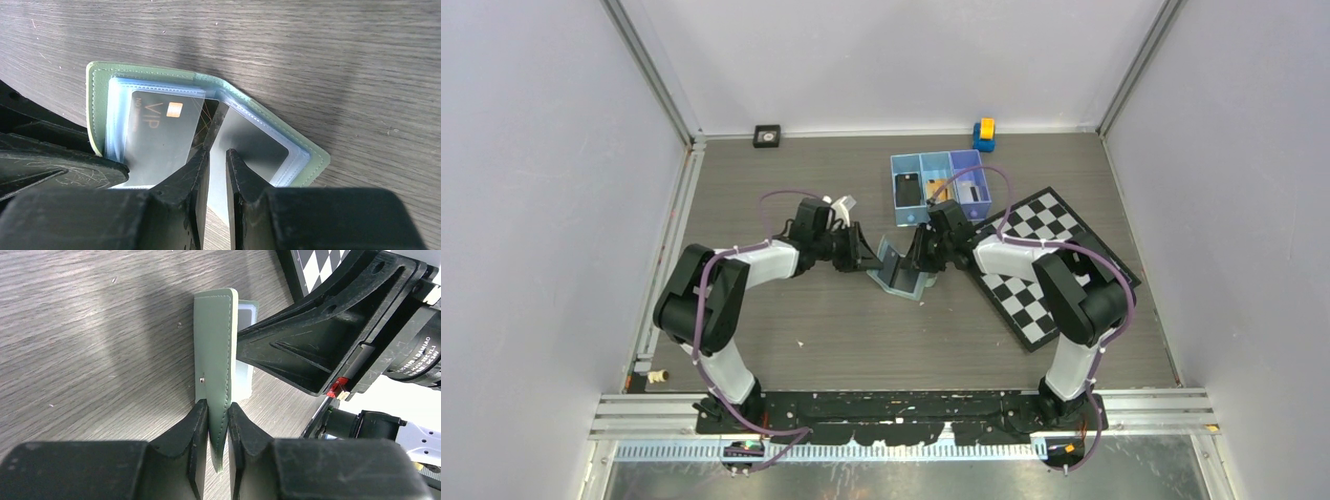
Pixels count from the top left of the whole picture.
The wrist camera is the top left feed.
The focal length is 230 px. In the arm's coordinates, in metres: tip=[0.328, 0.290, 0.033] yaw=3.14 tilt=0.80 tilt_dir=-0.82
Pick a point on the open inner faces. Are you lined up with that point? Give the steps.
Open inner faces: at (260, 141)
Where the gripper would land if lowered vertically: (232, 142)
Error right in the image ≈ 0.024 m
Error up in the image ≈ 0.008 m
Image right, in the arm's axes = (cos(yaw), sin(yaw)) = (cos(3.14), sin(3.14)) = (-1.000, 0.002)
Image up, in the arm's axes = (-sin(yaw), cos(yaw)) = (-0.002, -1.000)
Move = error right × image right + error up × image up = 0.024 × (-1.000, 0.002) + 0.008 × (-0.002, -1.000) = (-0.024, -0.008) m
New position = tip + move = (0.328, 0.290) + (-0.024, -0.008) = (0.304, 0.282) m
Length of the move = √((-0.024)² + (-0.008)²) = 0.025 m
Lined up (within 0.02 m)? 0.025 ≥ 0.02, so no
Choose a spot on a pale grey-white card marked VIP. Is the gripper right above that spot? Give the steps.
Pale grey-white card marked VIP: at (156, 132)
Where the gripper would land if lowered vertically: (232, 142)
Error right in the image ≈ -0.026 m
Error up in the image ≈ 0.015 m
Image right, in the arm's axes = (cos(yaw), sin(yaw)) = (cos(3.14), sin(3.14)) = (-1.000, 0.002)
Image up, in the arm's axes = (-sin(yaw), cos(yaw)) = (-0.002, -1.000)
Move = error right × image right + error up × image up = -0.026 × (-1.000, 0.002) + 0.015 × (-0.002, -1.000) = (0.026, -0.015) m
New position = tip + move = (0.328, 0.290) + (0.026, -0.015) = (0.354, 0.275) m
Length of the move = √(0.026² + (-0.015)²) = 0.030 m
Lined up (within 0.02 m)? 0.030 ≥ 0.02, so no
